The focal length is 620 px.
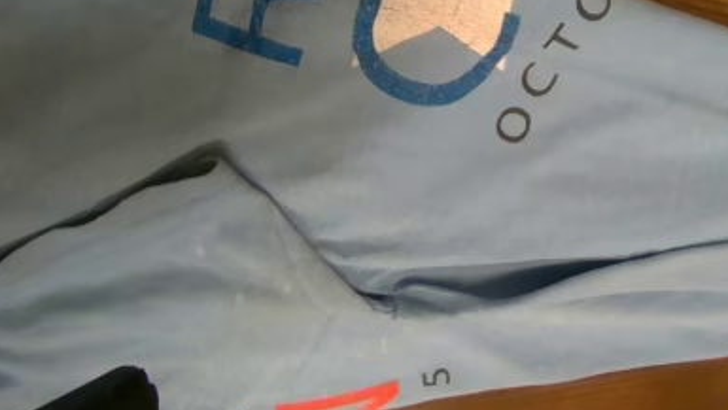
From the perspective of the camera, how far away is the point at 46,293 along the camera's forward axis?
0.232 m

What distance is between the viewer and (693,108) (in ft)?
0.793

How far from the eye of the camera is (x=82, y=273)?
229 millimetres

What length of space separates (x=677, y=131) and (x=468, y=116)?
99 millimetres

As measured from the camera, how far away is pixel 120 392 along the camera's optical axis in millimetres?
92

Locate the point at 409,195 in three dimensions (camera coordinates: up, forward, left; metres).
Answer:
(0.004, 0.238, -0.018)

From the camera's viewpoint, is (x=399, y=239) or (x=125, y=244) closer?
(x=125, y=244)

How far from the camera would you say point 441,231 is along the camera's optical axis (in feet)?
0.826

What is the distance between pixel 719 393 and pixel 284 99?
352mm

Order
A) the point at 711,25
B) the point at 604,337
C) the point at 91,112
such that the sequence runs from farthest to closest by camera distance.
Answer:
the point at 604,337 → the point at 711,25 → the point at 91,112

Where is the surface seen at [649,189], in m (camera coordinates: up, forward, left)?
(0.007, 0.263, -0.129)

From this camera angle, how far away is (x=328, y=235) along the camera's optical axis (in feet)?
0.790

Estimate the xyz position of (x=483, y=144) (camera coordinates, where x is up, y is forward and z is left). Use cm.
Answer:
(2.3, 23.1, -4.6)

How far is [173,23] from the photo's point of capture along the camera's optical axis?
0.610 ft

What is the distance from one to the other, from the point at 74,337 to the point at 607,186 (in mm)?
220

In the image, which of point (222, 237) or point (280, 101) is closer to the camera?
point (280, 101)

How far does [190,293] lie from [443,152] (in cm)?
11.0

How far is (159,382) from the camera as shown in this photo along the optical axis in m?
0.267

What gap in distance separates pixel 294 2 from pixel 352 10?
1.8cm

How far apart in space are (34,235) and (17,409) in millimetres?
85

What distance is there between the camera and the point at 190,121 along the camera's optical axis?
205mm

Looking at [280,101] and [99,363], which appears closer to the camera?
[280,101]

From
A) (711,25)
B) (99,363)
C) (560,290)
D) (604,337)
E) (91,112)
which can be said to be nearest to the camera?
(91,112)
